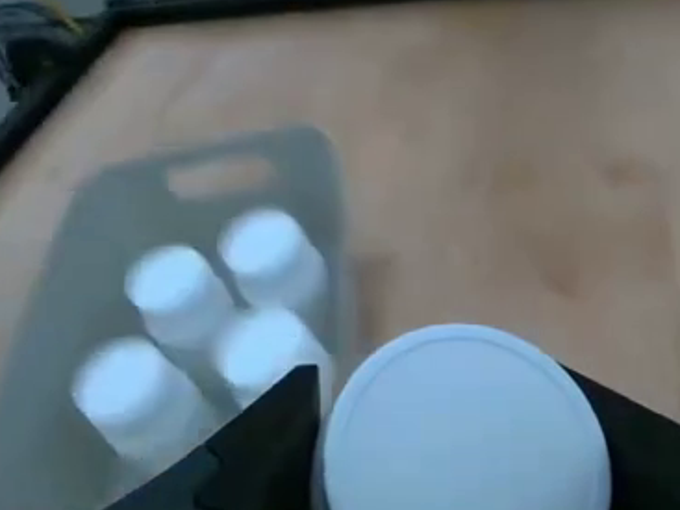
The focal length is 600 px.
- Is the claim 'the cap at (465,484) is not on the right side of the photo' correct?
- no
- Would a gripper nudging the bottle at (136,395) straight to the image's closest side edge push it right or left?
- left
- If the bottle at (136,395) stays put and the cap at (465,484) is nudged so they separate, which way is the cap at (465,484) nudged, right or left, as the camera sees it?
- right
